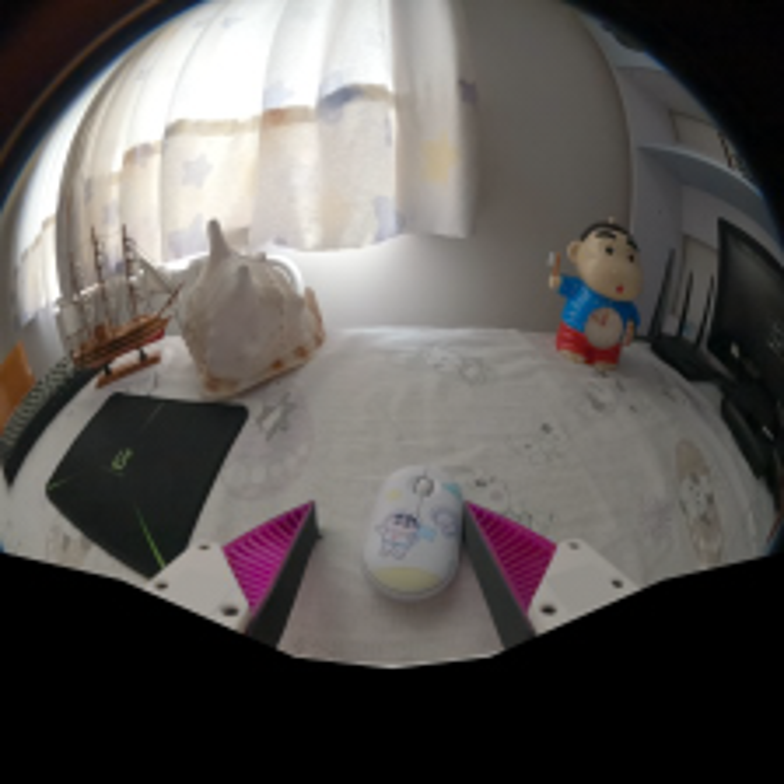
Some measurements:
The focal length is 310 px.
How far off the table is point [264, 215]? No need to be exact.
About 0.17m.

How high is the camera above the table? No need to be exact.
About 0.19m.

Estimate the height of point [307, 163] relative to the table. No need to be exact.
About 0.27m.

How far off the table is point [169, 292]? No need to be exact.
About 0.10m.

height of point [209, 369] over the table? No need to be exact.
About 0.03m.

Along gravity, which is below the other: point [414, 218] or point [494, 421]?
Point [494, 421].

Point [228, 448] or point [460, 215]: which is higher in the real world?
Point [460, 215].

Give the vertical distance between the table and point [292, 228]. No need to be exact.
About 0.14m.

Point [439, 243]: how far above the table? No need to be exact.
About 0.10m.

